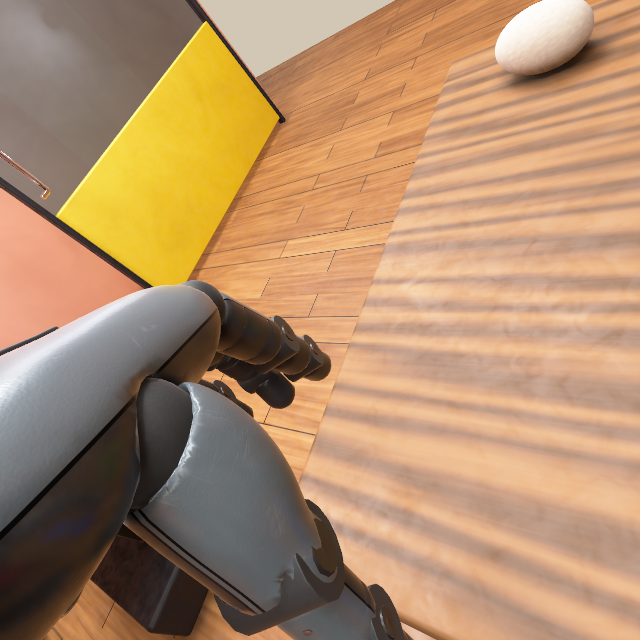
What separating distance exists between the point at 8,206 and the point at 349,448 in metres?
2.975

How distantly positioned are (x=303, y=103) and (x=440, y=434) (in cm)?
351.2

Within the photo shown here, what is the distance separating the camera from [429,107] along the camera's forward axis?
243.0cm

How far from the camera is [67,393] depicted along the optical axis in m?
0.068

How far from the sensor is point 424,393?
0.599m

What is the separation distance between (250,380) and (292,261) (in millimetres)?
2208

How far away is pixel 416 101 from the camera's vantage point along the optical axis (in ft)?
8.346

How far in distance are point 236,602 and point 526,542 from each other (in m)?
0.443

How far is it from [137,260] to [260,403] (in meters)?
1.286

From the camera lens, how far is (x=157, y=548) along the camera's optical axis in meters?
0.086

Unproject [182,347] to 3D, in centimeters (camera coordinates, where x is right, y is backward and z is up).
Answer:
(-3.1, -10.1, -0.6)

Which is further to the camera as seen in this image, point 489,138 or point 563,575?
point 489,138

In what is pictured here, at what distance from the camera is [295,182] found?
286.7 cm

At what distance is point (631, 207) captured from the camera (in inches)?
22.50

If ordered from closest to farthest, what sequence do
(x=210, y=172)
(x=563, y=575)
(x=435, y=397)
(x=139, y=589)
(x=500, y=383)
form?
(x=563, y=575) → (x=500, y=383) → (x=435, y=397) → (x=139, y=589) → (x=210, y=172)

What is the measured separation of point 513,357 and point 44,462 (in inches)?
22.32

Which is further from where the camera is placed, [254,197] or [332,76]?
[332,76]

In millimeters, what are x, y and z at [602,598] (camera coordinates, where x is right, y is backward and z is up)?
(244, -387, -241)

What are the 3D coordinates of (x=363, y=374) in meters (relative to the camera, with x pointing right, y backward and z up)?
(0.066, -0.677, -0.082)

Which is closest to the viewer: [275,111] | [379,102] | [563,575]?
[563,575]

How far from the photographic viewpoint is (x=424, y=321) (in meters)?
0.665

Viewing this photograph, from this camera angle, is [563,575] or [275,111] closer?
[563,575]

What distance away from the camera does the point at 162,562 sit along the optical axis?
1506mm
